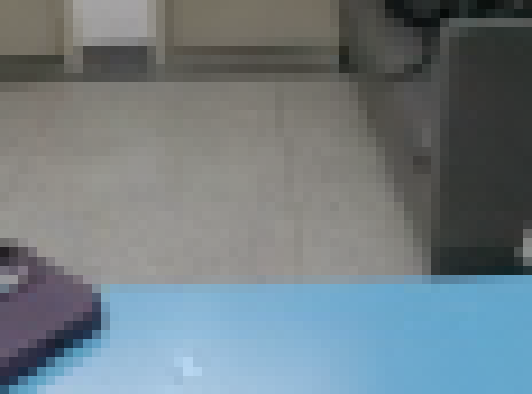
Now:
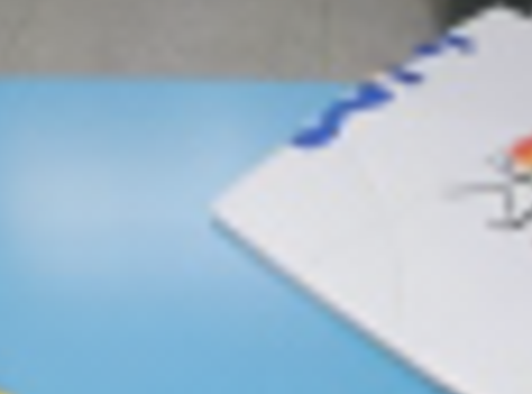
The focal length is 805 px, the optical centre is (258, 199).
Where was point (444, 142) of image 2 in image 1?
out of view
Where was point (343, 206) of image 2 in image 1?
out of view
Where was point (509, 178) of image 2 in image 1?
out of view
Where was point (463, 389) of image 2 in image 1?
out of view
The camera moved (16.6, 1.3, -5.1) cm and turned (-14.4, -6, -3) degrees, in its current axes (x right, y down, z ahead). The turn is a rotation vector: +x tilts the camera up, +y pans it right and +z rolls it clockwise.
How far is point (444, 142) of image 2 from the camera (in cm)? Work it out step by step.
Match in image 1: out of view, so can't triangulate
Depth by eye: about 34.8 cm
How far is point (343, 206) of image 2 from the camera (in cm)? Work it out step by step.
Match in image 1: out of view, so can't triangulate
Depth by eye: about 32.0 cm
